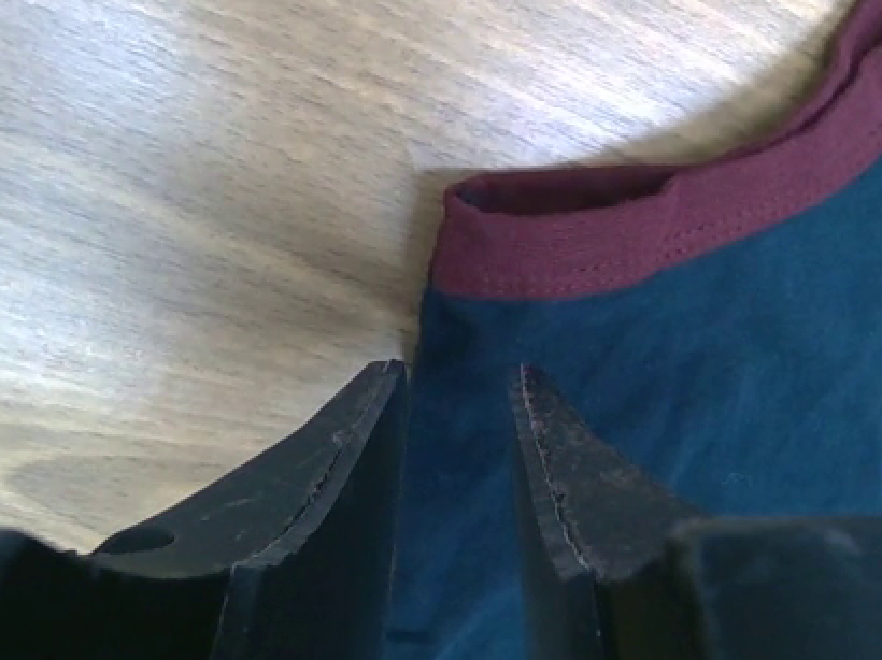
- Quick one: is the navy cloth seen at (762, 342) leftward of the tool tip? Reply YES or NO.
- NO
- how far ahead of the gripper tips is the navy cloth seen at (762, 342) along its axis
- ~2.2 centimetres
